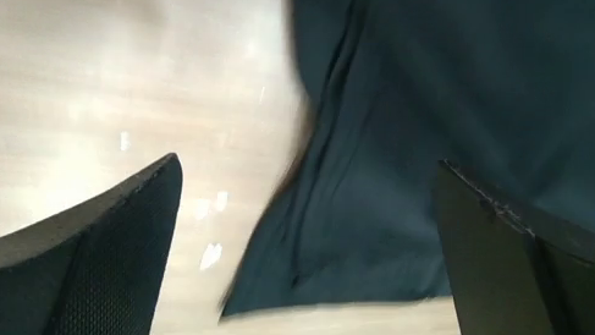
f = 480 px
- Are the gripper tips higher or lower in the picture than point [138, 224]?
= higher
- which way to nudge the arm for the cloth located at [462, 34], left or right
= right
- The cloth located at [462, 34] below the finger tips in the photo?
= no
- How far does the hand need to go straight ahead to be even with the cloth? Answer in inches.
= 3.7
